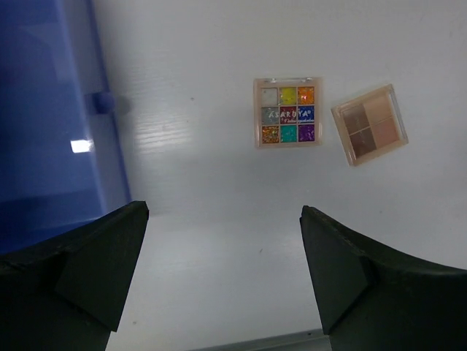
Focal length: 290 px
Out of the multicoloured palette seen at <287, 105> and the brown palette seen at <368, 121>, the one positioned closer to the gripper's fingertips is the multicoloured palette.
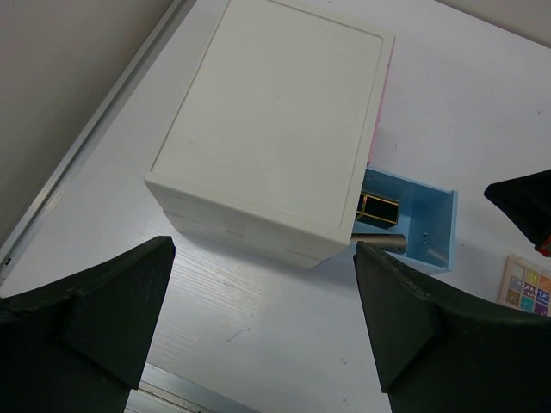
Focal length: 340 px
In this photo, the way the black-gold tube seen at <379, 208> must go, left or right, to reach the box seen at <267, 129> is left.
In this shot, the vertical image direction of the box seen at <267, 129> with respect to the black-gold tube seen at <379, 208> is up.
